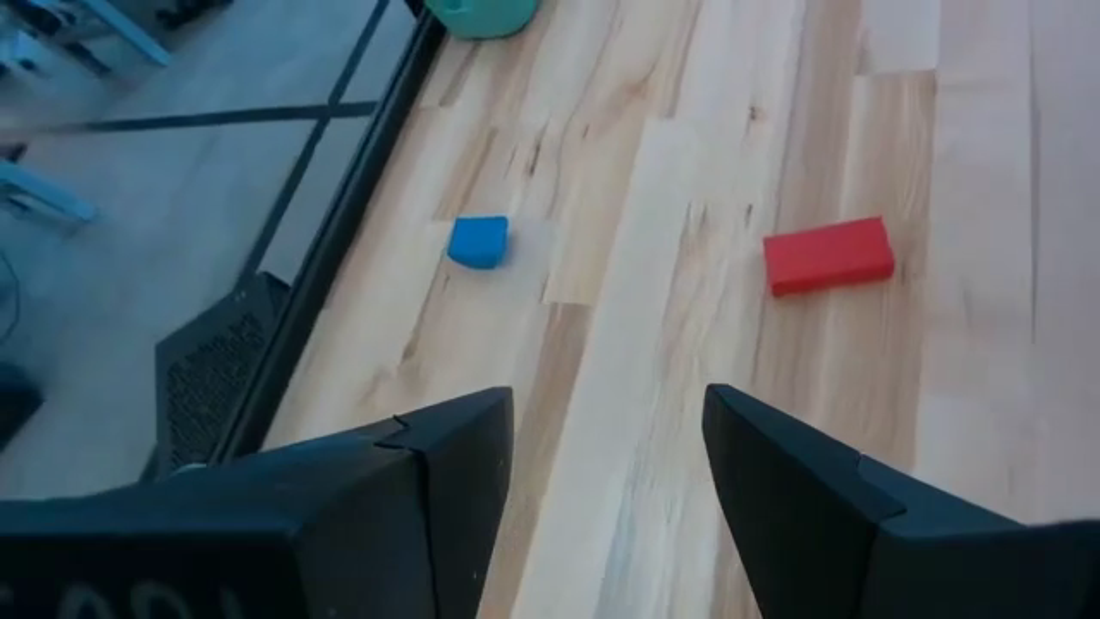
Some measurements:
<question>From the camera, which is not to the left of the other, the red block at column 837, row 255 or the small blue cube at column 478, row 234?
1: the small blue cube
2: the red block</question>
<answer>2</answer>
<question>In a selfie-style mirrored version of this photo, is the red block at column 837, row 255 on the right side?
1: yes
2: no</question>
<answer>2</answer>
